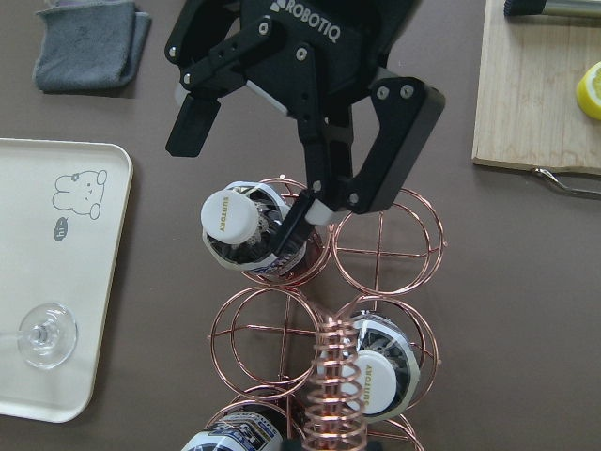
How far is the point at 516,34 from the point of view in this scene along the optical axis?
0.482 m

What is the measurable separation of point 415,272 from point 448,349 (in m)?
0.082

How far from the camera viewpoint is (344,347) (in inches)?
11.22

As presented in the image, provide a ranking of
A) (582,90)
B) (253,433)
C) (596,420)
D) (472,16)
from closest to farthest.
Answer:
(253,433), (596,420), (582,90), (472,16)

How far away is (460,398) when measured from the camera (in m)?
0.422

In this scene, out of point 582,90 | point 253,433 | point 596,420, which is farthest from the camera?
point 582,90

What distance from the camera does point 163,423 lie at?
1.474 ft

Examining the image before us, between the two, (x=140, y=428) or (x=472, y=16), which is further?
(x=472, y=16)

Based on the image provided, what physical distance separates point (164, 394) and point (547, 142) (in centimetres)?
47.6

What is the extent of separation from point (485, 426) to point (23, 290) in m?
0.511

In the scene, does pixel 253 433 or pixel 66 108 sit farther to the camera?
pixel 66 108

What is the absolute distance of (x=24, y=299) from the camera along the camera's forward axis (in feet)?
1.616

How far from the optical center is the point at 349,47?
180 millimetres

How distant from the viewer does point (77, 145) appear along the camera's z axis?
1.704ft

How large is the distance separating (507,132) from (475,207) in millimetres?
87

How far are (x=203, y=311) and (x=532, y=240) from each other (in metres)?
0.350

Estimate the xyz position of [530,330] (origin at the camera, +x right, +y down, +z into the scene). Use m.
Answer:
(0.225, 0.100, 0.428)

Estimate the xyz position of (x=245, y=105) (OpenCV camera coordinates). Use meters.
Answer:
(-0.065, -0.143, 0.512)

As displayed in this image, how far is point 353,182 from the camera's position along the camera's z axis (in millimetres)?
194

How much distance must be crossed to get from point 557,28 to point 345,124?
41.3 cm

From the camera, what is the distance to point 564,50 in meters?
0.472

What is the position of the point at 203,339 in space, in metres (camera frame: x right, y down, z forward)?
(-0.103, 0.118, 0.462)

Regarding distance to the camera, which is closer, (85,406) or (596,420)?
(596,420)
